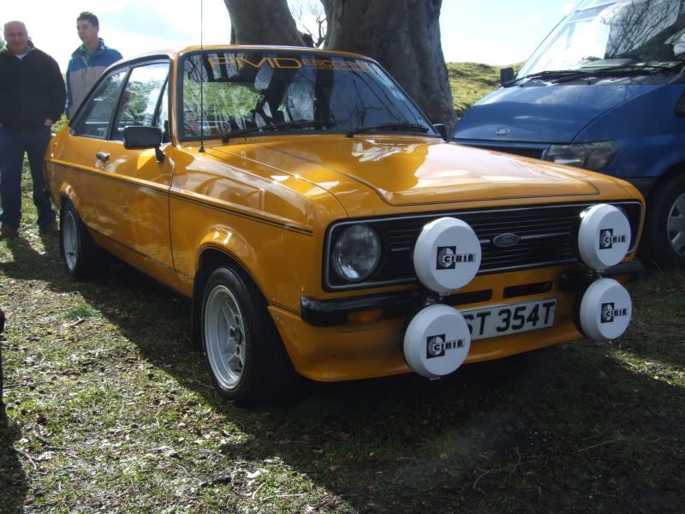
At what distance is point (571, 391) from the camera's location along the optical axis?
3590mm

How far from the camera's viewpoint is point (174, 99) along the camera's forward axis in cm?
404

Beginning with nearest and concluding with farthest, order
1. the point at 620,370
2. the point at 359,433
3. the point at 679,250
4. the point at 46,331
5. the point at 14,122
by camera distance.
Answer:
the point at 359,433 < the point at 620,370 < the point at 46,331 < the point at 679,250 < the point at 14,122

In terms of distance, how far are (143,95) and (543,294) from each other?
9.18ft

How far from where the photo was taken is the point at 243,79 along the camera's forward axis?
4.13 metres

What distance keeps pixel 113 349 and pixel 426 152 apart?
6.90ft

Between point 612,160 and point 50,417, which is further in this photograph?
point 612,160

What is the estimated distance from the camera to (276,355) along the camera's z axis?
3.20 m

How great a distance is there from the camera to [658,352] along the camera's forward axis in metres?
4.07

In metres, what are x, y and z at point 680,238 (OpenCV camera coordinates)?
(2.47, -0.13, 5.46)

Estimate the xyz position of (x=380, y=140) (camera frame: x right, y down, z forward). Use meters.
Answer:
(0.20, -0.63, 4.02)

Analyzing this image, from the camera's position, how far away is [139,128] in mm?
3902

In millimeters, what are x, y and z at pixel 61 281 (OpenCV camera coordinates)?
(-2212, 192, 5883)

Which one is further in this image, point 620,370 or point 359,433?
point 620,370

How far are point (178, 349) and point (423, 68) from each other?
602cm

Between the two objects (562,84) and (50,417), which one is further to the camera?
(562,84)

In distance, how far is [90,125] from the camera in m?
5.52

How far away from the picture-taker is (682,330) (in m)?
4.41

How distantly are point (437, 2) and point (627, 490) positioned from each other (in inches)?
314

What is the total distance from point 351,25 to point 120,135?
477 centimetres

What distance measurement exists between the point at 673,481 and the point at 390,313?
1210 millimetres

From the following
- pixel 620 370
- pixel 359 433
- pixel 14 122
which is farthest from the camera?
pixel 14 122

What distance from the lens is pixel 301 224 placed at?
280 centimetres
